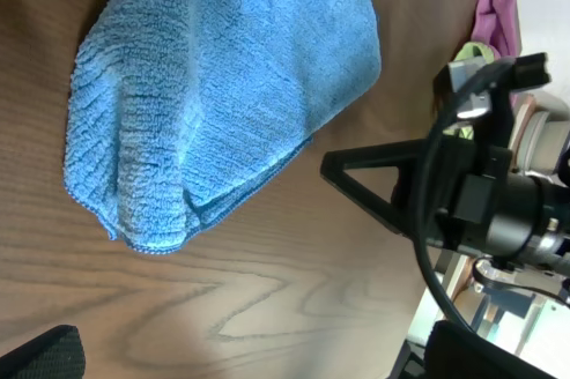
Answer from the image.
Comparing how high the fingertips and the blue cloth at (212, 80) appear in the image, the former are lower.
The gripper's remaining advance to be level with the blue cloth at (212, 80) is 167mm.
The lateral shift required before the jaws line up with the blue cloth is 21mm to the left.
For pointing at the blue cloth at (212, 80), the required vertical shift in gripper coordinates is up.
